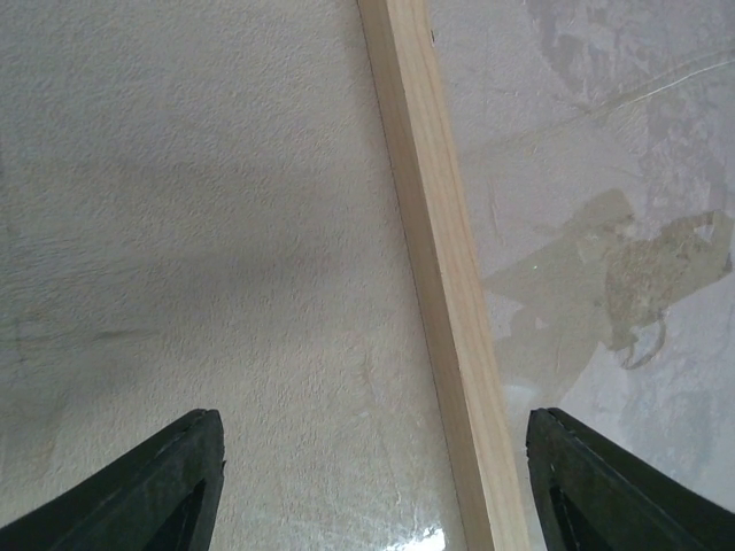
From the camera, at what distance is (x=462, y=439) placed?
0.153 m

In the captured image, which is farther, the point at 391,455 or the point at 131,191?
the point at 391,455

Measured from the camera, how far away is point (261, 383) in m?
0.125

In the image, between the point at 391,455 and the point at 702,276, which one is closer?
the point at 391,455

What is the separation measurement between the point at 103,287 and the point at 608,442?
113mm

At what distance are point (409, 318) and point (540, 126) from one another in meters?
0.100

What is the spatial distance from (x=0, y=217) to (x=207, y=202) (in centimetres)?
4.5

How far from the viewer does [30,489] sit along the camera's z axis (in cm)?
10.0

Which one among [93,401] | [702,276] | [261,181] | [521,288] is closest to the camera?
[93,401]

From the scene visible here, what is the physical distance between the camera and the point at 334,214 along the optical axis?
0.455 ft

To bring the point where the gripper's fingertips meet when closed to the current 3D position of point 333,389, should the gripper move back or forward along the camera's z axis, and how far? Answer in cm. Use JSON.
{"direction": "forward", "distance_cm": 4.0}

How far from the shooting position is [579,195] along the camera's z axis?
192 millimetres

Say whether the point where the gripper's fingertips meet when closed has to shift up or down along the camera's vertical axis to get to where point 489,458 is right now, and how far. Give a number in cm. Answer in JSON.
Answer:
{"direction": "down", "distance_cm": 3.0}

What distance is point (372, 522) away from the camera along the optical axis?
0.139 metres

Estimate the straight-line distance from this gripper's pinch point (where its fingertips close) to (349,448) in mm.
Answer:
46

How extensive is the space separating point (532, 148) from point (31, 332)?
17.6 cm

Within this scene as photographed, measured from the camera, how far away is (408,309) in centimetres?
14.9

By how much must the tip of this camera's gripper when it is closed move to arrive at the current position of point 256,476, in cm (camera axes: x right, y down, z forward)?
(-3.2, 2.2, 2.8)

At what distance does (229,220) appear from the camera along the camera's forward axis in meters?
0.124

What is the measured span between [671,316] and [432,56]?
0.574 ft

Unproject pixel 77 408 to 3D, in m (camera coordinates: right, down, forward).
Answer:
(-0.069, 0.031, 0.105)

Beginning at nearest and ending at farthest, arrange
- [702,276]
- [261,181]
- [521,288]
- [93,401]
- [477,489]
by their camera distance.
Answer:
1. [93,401]
2. [261,181]
3. [477,489]
4. [521,288]
5. [702,276]

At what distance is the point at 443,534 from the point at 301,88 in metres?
0.152

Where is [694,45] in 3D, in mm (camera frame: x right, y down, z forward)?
(178, -127, 243)

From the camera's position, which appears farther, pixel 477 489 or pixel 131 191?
pixel 477 489

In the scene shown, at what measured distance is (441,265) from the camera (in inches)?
5.63

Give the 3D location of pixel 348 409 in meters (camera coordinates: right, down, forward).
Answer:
(-0.006, 0.040, 0.137)
